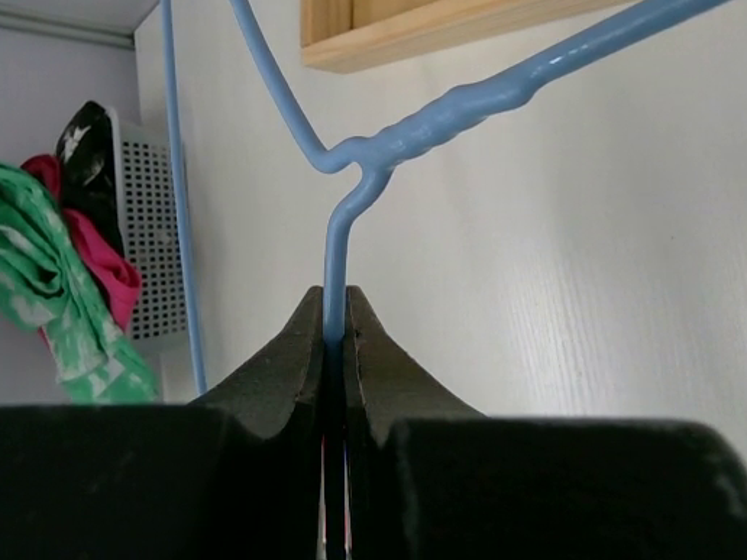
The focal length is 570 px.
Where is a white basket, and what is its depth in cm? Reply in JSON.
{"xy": [145, 210], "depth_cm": 72.7}
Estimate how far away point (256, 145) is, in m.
0.639
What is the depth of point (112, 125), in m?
0.699
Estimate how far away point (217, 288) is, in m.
0.715
